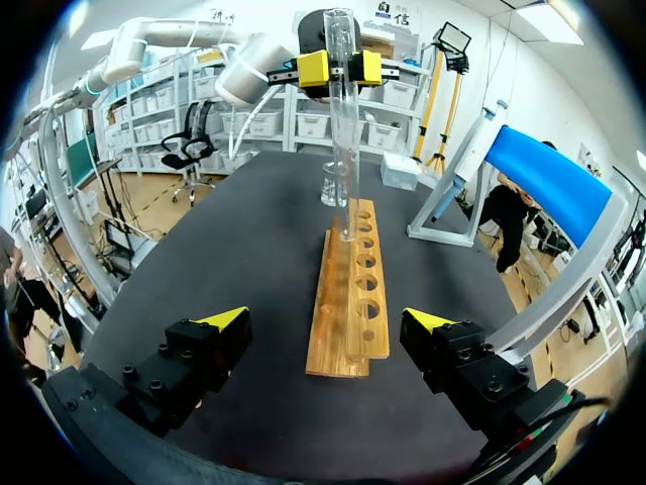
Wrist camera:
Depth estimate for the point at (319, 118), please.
165.9 cm.
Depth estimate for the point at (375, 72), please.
10.8 cm.
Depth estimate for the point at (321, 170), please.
62.8 cm.
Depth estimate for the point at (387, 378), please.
19.4 cm.
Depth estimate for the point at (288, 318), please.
24.9 cm.
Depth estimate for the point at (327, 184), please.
43.5 cm.
